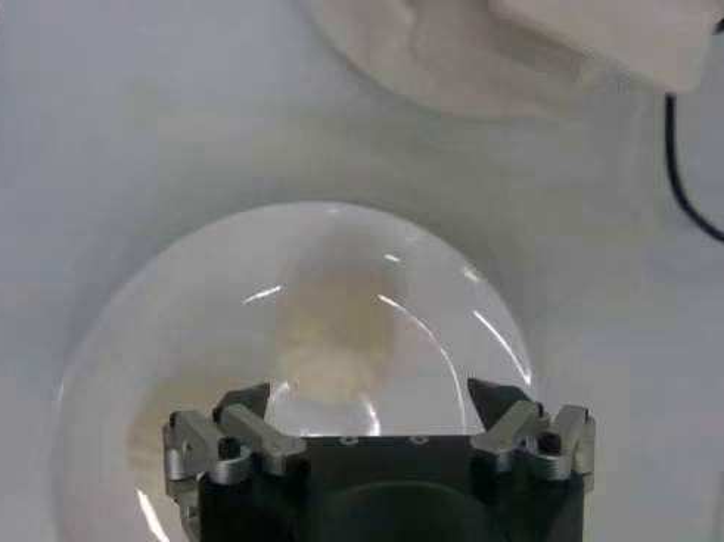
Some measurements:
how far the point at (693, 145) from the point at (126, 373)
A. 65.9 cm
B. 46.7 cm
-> B
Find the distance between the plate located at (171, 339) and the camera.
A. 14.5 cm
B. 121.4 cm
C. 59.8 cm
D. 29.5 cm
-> D
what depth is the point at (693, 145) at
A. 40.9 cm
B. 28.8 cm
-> A
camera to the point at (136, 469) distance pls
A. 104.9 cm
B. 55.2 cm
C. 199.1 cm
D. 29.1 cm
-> D
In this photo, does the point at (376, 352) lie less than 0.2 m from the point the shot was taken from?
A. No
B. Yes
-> A
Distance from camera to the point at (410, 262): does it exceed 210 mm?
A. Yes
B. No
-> A
